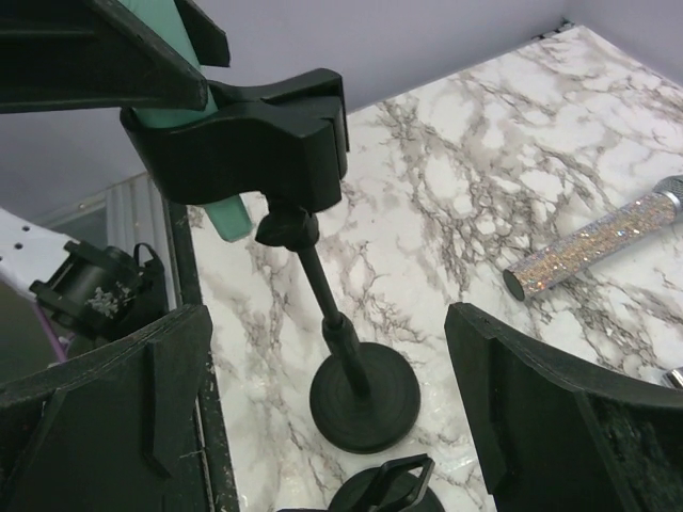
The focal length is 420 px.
Query: To make space for a caption beside the teal microphone near (228, 213), away from the glitter microphone near (553, 264), should the image be padded on the left or right edge?
A: right B: left
Result: B
Query: Would the glitter microphone near (553, 264) need a longer hook than the teal microphone near (228, 213) to pull it in to the camera?
A: yes B: no
Result: A
Query: If the arm was aimed at the teal microphone near (228, 213) but stopped at the glitter microphone near (553, 264), on which side of its target did it miss, left or right?
A: right B: left
Result: A
Query: Suppose the lens is sharp at the distance of the glitter microphone near (553, 264). Is the teal microphone near (228, 213) blurry from being behind the focus or in front of the focus?
A: in front of the focus B: behind the focus
Result: A
